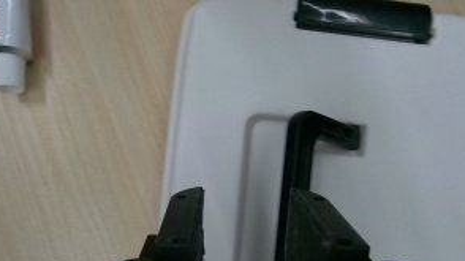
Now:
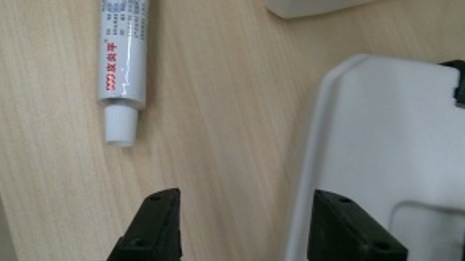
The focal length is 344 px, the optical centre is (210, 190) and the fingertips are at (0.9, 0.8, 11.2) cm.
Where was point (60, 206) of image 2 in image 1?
out of view
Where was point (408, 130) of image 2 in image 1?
[257, 52]
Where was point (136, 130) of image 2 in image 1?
[25, 77]
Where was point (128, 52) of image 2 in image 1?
[8, 5]
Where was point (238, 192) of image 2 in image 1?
[126, 127]
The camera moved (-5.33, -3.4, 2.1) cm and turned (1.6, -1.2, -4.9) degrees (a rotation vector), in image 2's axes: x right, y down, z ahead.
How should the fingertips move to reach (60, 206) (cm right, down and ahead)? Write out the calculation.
Same point in image 1: out of view, so can't triangulate
Estimated depth ≈ 16.7 cm
Right of the camera = (x - centre x) · depth / focal length = (60 - 210) · 16.7 / 344 = -7.3 cm
Down from the camera = (y - centre y) · depth / focal length = (206 - 190) · 16.7 / 344 = 0.8 cm
From the fingertips = (right, down, depth) - fingertips = (-7.3, 0.8, 16.7) - (0.9, 0.8, 11.2) = (-8.2, 0.0, 5.5) cm
Between the fingers? no
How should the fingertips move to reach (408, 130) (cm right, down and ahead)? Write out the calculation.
Same point in image 1: (257, 52)
Lens distortion: small
Without the rotation = (257, 52) rotated by (-1.6, 1.2, 4.9) degrees = (275, 67)
Shift in x = 275 - 408 = -133 px
Pixels from centre = 275 - 210 = 65 px
Depth = (focal length · move right - pixels from centre · move ahead) / shift = (344 · (-5.33) - 65 · 2.1) / (-133) = (-1833.52 - 136.5) / (-133) = -1970.02 / (-133) = 14.8 cm
Right of the camera = (x - centre x) · depth / focal length = (408 - 210) · 14.8 / 344 = 8.5 cm
Down from the camera = (y - centre y) · depth / focal length = (130 - 190) · 14.8 / 344 = -2.6 cm
From the fingertips = (right, down, depth) - fingertips = (8.5, -2.6, 14.8) - (0.9, 0.8, 11.2) = (7.6, -3.4, 3.6) cm
Between the fingers? no
